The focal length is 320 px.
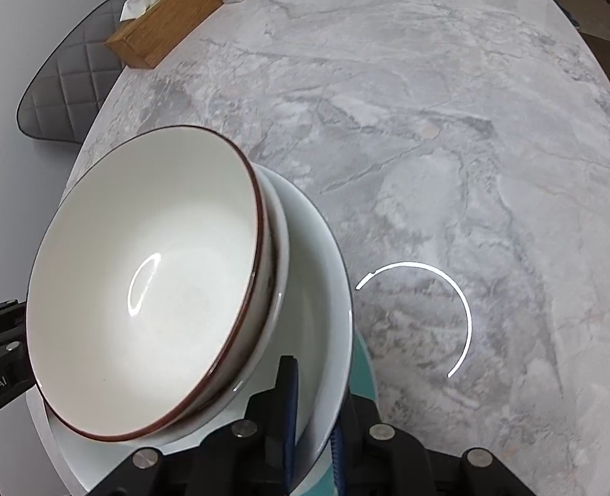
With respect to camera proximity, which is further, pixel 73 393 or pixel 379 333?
pixel 379 333

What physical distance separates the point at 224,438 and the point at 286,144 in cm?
26.9

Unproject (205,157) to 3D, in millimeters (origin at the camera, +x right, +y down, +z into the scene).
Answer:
(-39, -37, 121)

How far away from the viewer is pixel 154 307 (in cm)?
14.2

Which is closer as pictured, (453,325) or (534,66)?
(453,325)

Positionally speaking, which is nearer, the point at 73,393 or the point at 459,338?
the point at 73,393

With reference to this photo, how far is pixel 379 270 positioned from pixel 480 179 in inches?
4.33

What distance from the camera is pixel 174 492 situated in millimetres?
58

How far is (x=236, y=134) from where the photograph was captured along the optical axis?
0.323m

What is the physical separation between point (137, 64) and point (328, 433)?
0.661m

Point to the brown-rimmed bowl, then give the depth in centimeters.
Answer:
(140, 290), 14.3 centimeters

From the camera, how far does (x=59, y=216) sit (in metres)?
0.127

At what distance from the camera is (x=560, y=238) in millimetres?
187

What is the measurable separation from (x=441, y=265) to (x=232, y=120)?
26.4cm

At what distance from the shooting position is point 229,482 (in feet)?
0.182

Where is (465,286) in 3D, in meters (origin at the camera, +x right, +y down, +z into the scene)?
(0.111, 0.024, 0.202)

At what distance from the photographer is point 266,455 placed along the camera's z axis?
0.069 m

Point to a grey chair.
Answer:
(65, 75)

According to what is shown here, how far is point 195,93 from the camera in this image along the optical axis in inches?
15.12
